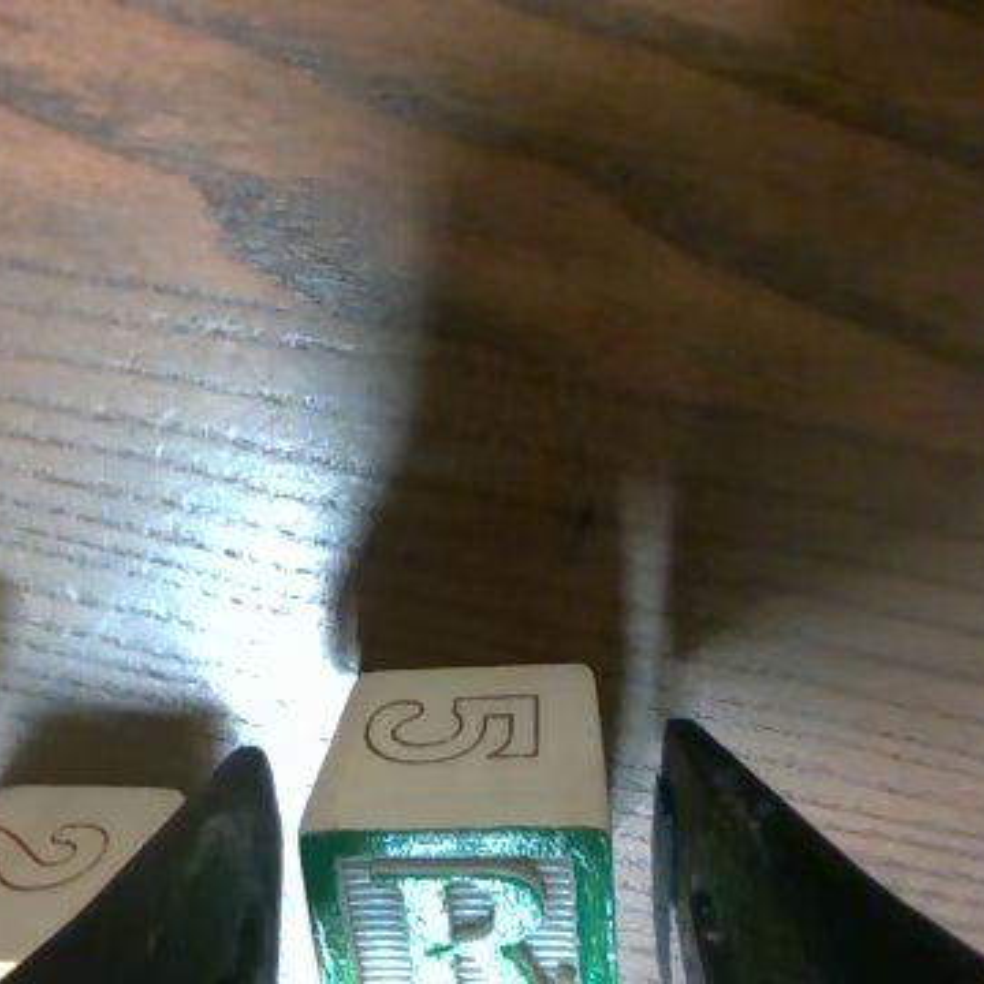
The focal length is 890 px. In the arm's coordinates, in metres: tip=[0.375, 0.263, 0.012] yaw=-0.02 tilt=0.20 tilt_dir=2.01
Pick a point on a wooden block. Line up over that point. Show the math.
Wooden block: at (455, 832)
Spot straight below the gripper: (440, 813)
Gap right in the image ≈ 0.002 m
Gap up in the image ≈ 0.005 m (as if seen from straight overhead; perspective puts the point's pixel below the landing spot)
Image right, in the arm's axes = (cos(yaw), sin(yaw)) = (cos(-0.02), sin(-0.02)) = (1.000, -0.020)
Image up, in the arm's axes = (-sin(yaw), cos(yaw)) = (0.020, 1.000)
Move = gap right × image right + gap up × image up = 0.002 × (1.000, -0.020) + 0.005 × (0.020, 1.000) = (0.002, 0.005) m
New position = tip + move = (0.375, 0.263) + (0.002, 0.005) = (0.377, 0.268) m
Length of the move = √(0.002² + 0.005²) = 0.005 m
Lined up to begin with (within 0.02 m)? 0.005 < 0.02, so yes
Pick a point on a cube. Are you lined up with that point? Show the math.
Cube: at (47, 843)
Spot straight below the gripper: (440, 813)
Gap right in the image ≈ -0.051 m
Gap up in the image ≈ -0.014 m
Image right, in the arm's axes = (cos(yaw), sin(yaw)) = (cos(-0.02), sin(-0.02)) = (1.000, -0.020)
Image up, in the arm's axes = (-sin(yaw), cos(yaw)) = (0.020, 1.000)
Move = gap right × image right + gap up × image up = -0.051 × (1.000, -0.020) + (-0.014) × (0.020, 1.000) = (-0.051, -0.013) m
New position = tip + move = (0.375, 0.263) + (-0.051, -0.013) = (0.324, 0.250) m
Length of the move = √((-0.051)² + (-0.013)²) = 0.053 m
Lined up (within 0.02 m)? 0.053 ≥ 0.02, so no
